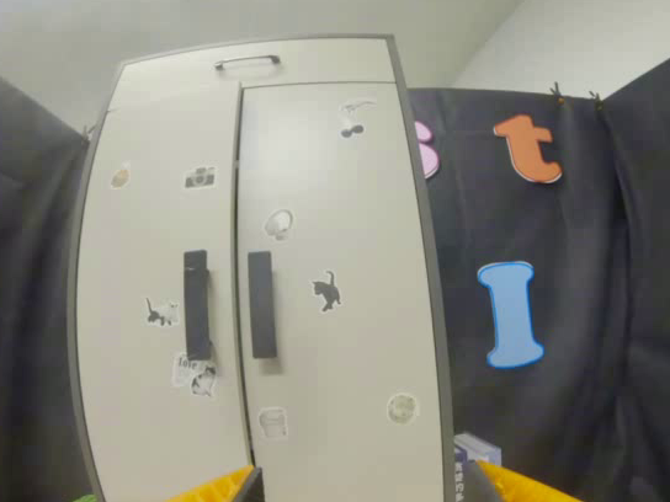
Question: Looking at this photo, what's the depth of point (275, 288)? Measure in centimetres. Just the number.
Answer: 50.4

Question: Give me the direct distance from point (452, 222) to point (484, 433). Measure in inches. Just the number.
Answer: 26.0

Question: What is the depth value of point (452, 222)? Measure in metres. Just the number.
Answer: 1.060

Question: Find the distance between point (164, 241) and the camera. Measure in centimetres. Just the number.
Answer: 50.3

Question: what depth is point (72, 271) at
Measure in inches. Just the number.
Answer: 19.4

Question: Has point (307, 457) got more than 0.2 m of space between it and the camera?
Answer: yes

